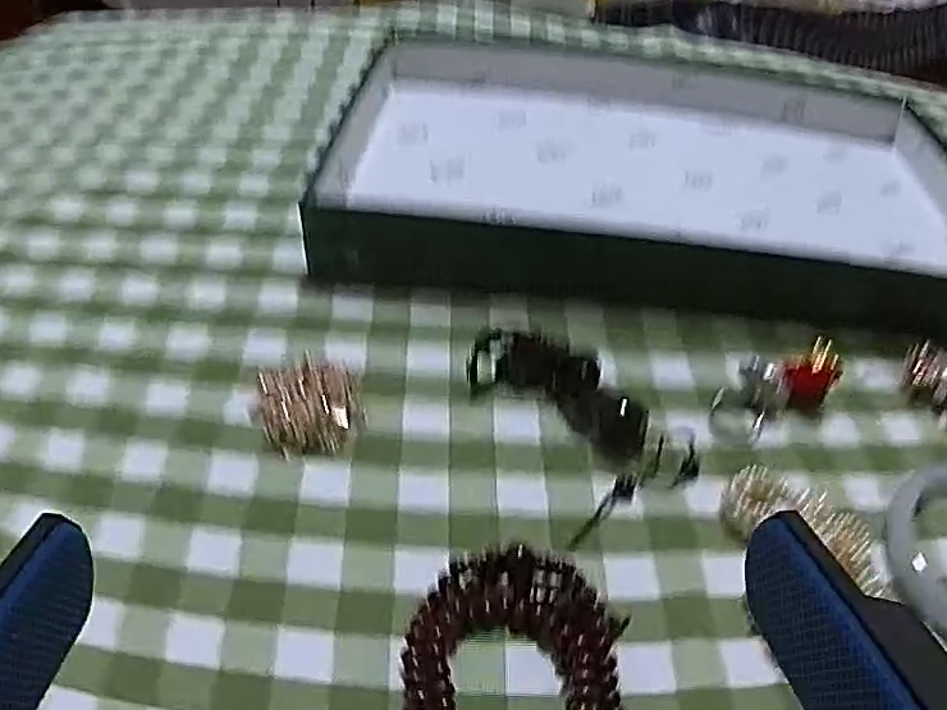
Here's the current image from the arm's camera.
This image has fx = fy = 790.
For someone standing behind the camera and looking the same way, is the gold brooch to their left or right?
left
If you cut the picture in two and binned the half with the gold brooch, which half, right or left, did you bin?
left
